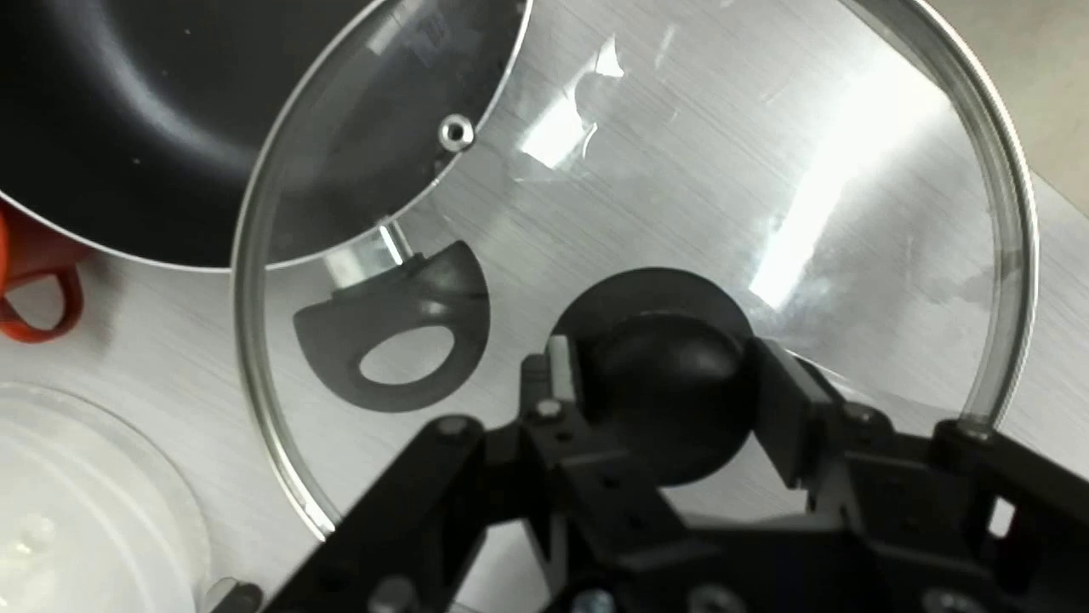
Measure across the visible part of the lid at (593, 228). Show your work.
Physical size ~ 25.0 cm
Endpoints: (234, 286), (1023, 159)
Size in the image = sqrt((1023 - 234)**2 + (286 - 159)**2) = 799 px
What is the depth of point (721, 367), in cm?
15.3
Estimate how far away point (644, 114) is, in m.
0.334
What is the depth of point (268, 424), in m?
0.208
